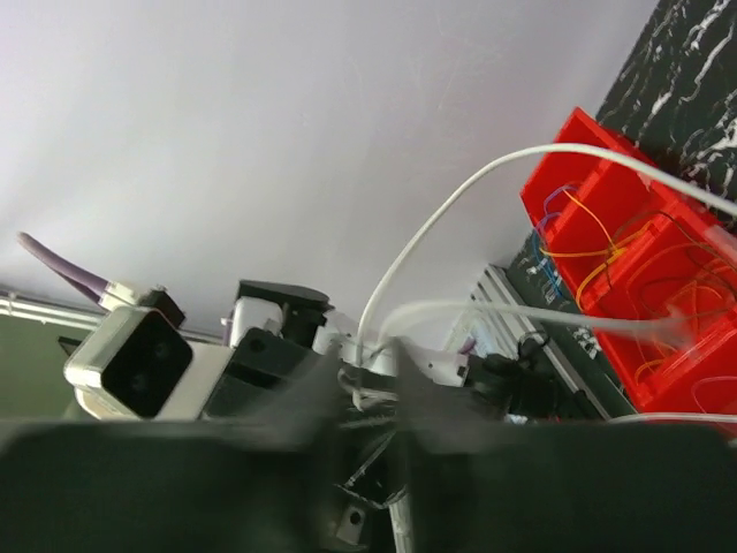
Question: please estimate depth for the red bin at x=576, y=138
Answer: Close to 609 mm.

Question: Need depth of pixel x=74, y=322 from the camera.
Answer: The camera is 801 mm from pixel x=74, y=322.

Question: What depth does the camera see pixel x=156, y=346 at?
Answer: The camera is 210 mm from pixel x=156, y=346.

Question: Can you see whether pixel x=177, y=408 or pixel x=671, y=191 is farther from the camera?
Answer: Pixel x=671, y=191, by depth.

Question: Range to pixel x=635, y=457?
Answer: Close to 32 mm.

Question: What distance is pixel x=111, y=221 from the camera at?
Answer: Roughly 745 mm.

